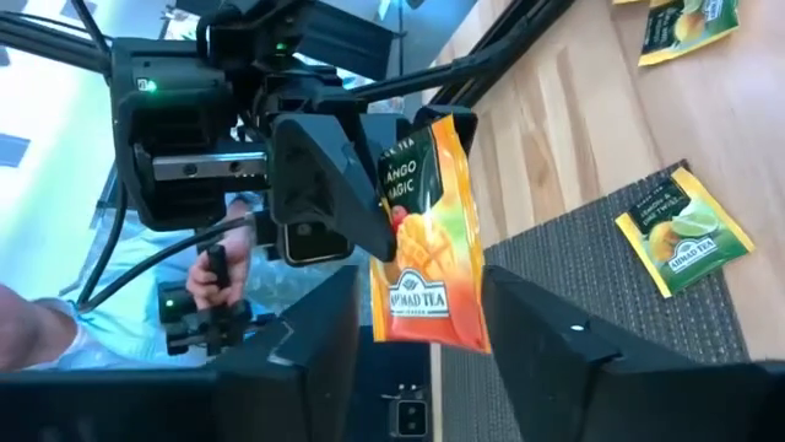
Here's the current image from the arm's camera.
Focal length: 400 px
In a straight line, how far is the orange tea sachet from the fingertips (meters)? 0.04 m
